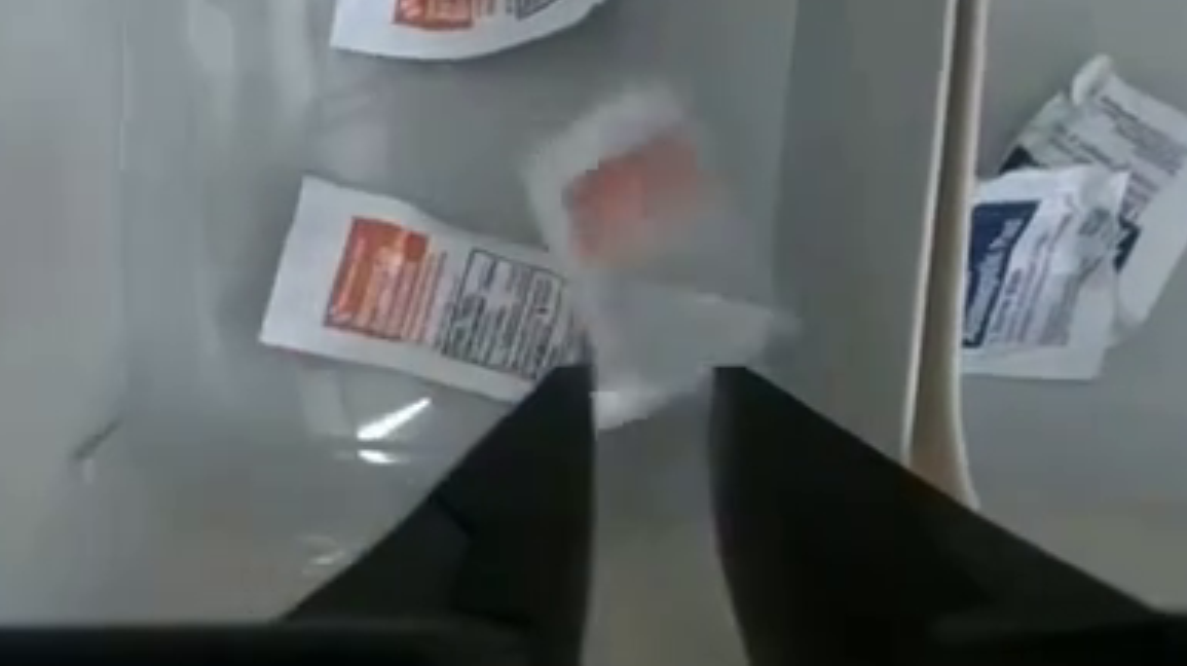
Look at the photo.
- Would sliding the larger antibiotic ointment packet @ <442, 1> rightward in the image start closing the horizontal gap to the smaller curled packet @ <655, 251>?
- yes
- Starting a slow downward pan at the top of the picture, which would a viewer see before the other: the smaller curled packet @ <655, 251> or the larger antibiotic ointment packet @ <442, 1>?
- the larger antibiotic ointment packet
- Which side of the larger antibiotic ointment packet @ <442, 1> is the smaller curled packet @ <655, 251> not on, left or right?
- left
